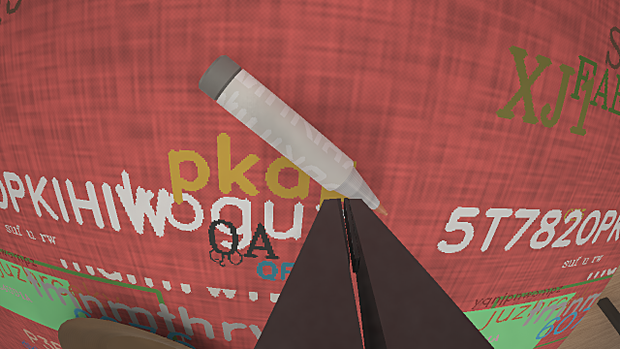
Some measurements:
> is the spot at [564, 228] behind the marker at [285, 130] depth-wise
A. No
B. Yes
B
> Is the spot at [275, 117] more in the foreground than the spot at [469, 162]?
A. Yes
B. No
A
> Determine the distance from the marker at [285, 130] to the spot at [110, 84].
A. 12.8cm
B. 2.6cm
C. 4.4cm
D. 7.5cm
D
